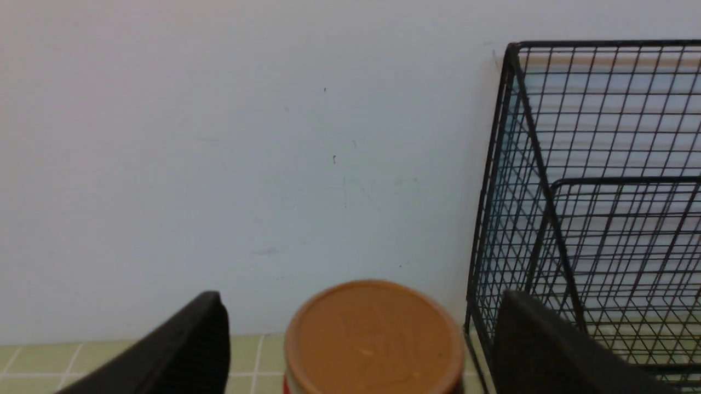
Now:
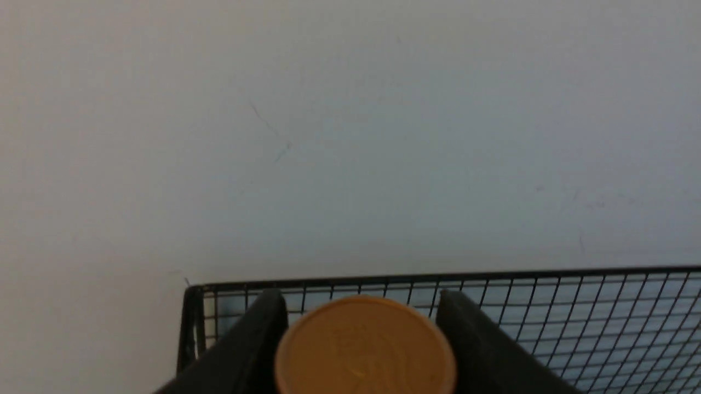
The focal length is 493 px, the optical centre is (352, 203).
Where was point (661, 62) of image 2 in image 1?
out of view
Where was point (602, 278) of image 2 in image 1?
out of view
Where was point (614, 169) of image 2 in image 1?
out of view
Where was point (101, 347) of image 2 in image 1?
[422, 109]
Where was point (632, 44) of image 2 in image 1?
out of view
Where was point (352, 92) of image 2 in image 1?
out of view
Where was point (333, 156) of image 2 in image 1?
out of view
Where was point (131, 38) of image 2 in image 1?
out of view
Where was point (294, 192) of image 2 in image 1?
out of view
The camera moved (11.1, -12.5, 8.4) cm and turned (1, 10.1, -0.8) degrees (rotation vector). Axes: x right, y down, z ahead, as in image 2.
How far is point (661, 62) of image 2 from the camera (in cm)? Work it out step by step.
In image 1: out of view, so can't triangulate
Estimated depth: about 21.4 cm
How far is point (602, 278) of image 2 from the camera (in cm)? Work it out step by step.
In image 1: out of view, so can't triangulate
Estimated depth: about 28.0 cm
